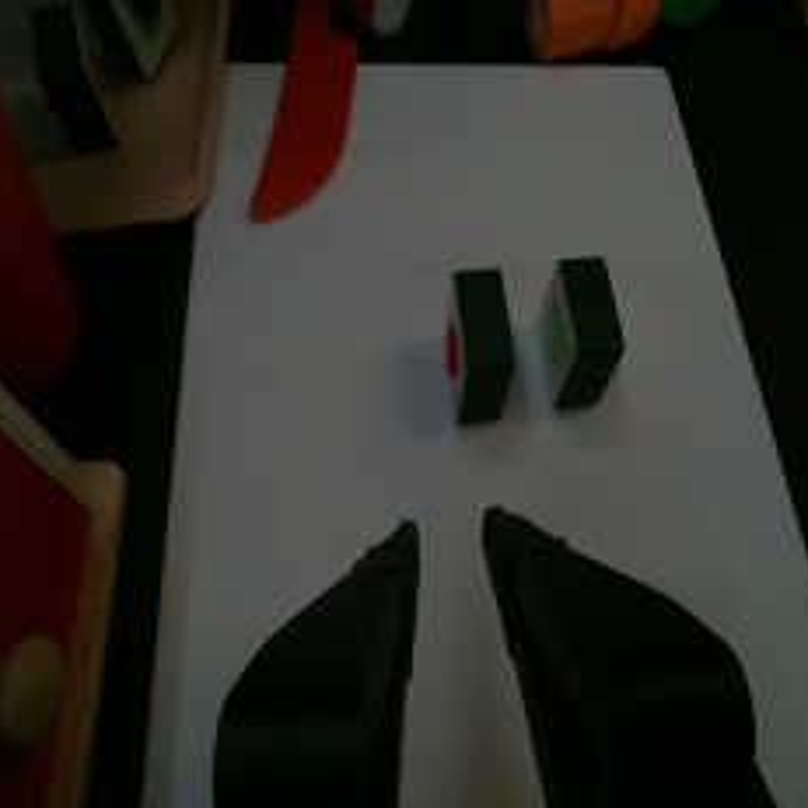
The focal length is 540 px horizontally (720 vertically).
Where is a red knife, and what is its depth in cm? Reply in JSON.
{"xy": [306, 127], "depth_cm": 28.4}
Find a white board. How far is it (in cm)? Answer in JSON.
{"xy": [379, 421], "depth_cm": 23.5}
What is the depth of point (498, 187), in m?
0.279
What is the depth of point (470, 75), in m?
0.304
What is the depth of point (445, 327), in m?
0.251
